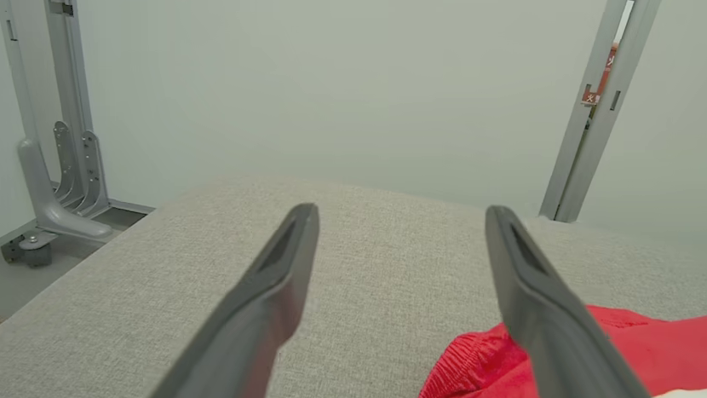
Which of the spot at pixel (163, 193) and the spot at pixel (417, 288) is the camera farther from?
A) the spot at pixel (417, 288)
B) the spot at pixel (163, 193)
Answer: B) the spot at pixel (163, 193)
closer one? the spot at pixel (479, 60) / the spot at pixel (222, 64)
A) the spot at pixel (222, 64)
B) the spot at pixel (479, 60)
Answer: B) the spot at pixel (479, 60)
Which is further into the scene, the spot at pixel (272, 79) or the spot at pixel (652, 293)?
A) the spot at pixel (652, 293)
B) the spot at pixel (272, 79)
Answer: B) the spot at pixel (272, 79)
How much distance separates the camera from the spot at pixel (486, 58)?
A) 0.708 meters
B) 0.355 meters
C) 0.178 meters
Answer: A) 0.708 meters
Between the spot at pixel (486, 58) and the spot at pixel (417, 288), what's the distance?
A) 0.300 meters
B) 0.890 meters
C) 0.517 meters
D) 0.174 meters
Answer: C) 0.517 meters
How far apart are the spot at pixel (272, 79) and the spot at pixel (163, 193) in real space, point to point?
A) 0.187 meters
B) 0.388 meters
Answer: B) 0.388 meters
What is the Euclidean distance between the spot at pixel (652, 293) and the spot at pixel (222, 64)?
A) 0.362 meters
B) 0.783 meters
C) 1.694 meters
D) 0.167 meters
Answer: B) 0.783 meters
